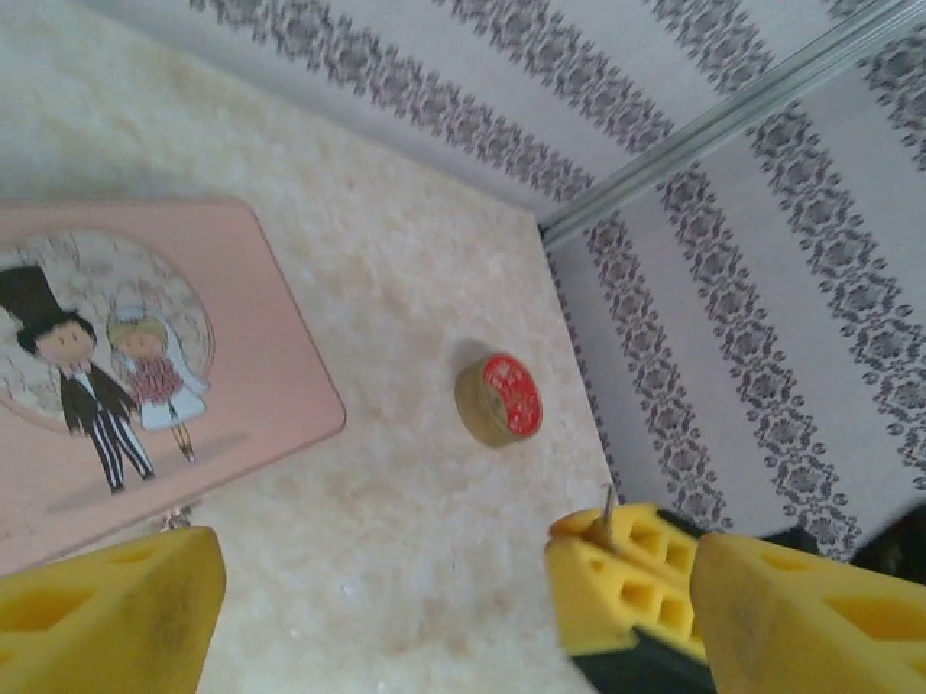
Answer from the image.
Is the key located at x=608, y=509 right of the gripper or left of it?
right
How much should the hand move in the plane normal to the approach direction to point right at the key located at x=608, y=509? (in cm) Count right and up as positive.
(5.3, -6.6)
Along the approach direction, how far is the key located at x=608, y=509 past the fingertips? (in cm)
8.7
